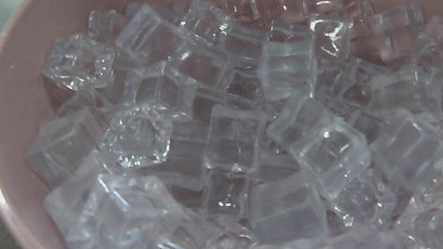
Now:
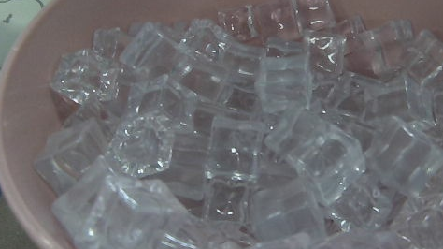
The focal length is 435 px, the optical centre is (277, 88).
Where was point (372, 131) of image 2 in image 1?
[379, 122]
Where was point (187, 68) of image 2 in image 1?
[186, 53]
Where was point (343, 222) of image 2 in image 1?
[346, 216]
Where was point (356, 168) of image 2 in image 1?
[361, 162]
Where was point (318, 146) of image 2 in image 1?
[321, 138]
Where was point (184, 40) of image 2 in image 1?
[183, 23]
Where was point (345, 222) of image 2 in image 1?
[347, 216]
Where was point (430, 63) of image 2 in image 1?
[441, 51]
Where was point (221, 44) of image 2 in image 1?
[222, 27]
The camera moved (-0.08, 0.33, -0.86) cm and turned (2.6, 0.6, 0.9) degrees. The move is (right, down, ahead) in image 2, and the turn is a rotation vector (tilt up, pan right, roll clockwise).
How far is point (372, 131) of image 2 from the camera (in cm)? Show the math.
In image 1: (379, 122)
Lens distortion: small
Corrected for the turn = (379, 122) rotated by (-2.6, -0.6, -0.9) degrees = (375, 140)
Parallax in y = 140 - 131 = 9 px, too small to triangulate
Estimated depth ~ 19.2 cm
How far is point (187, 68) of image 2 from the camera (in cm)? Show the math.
In image 1: (186, 53)
Lens distortion: small
Corrected for the turn = (186, 53) rotated by (-2.6, -0.6, -0.9) degrees = (181, 74)
Parallax in x = 181 - 187 = -6 px, too small to triangulate
Estimated depth ~ 20.5 cm
